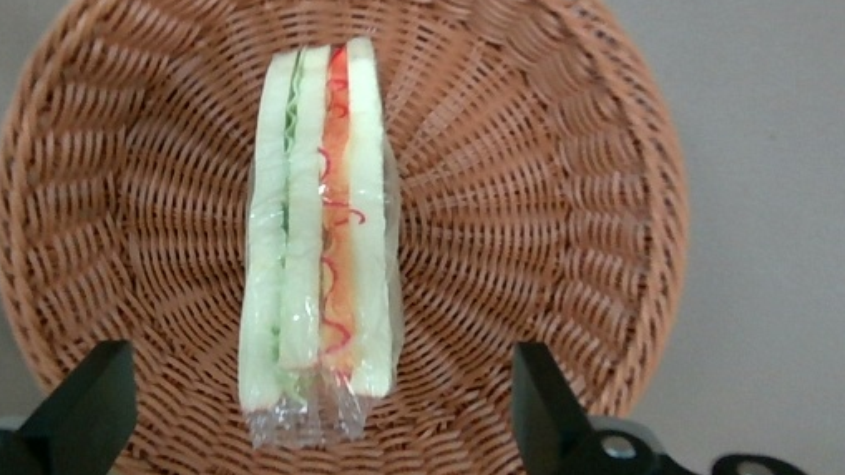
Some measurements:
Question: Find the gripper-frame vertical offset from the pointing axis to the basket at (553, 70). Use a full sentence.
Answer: The up/down move of the end effector in its own frame that lines it up with the basket at (553, 70) is 6.5 centimetres up.

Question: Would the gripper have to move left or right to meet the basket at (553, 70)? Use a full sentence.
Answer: The lateral correction needed for the basket at (553, 70) is to the right.

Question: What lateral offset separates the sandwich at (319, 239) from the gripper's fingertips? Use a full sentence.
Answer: The arm's lateral step to align the jaws with the sandwich at (319, 239) is 0.7 centimetres left.

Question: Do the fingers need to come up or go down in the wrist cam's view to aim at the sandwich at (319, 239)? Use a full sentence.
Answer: In the wrist camera image, pointing straight at the sandwich at (319, 239) requires the gripper to move up.

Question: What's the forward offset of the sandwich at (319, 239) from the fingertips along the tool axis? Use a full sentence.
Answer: The approach-axis offset between the TCP and the sandwich at (319, 239) is 6.0 centimetres.

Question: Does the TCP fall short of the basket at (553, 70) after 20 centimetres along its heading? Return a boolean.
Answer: false

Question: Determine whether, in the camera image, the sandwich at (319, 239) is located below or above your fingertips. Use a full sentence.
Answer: In the camera image, the sandwich at (319, 239) is above the fingertips.

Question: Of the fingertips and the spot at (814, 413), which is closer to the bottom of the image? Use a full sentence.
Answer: The spot at (814, 413) is nearer the bottom of the image than the fingertips.

